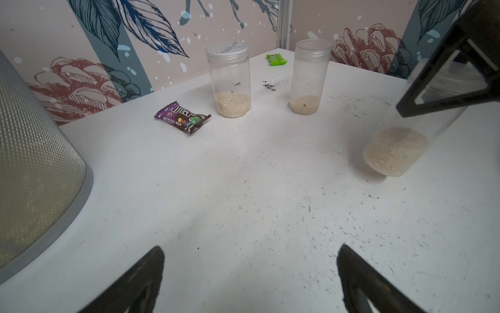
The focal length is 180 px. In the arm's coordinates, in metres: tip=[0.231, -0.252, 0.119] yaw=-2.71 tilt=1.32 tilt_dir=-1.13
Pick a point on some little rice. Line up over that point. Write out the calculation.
Little rice: at (232, 104)
Where the gripper would land: (254, 302)
Error right in the picture: about -0.037 m
Error up in the picture: about 0.302 m
Picture right, in the arm's axes = (cos(yaw), sin(yaw)) = (cos(-2.71), sin(-2.71)) = (-0.908, -0.418)
Picture up, in the arm's axes = (-sin(yaw), cos(yaw)) = (0.418, -0.908)
Move = error right * picture right + error up * picture up = -0.037 * (-0.908, -0.418) + 0.302 * (0.418, -0.908) = (0.160, -0.259) m
Target = tip + move = (0.231, -0.252) + (0.160, -0.259) = (0.391, -0.511) m
Distance to move = sqrt(0.160^2 + (-0.259)^2) = 0.304 m
Lined up already (within 0.02 m)? 0.304 >= 0.02, so no
